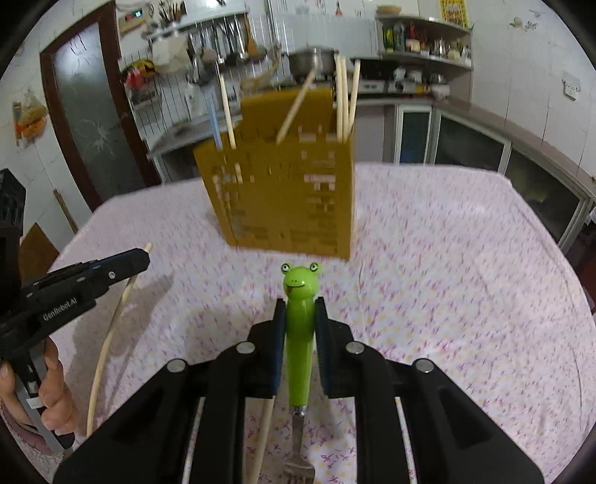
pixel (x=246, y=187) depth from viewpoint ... 8 in
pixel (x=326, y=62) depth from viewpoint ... 34 in
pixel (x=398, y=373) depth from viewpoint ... 3 in
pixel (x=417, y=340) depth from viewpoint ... 7 in
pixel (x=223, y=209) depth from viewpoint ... 10 in
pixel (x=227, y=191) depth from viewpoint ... 9 in
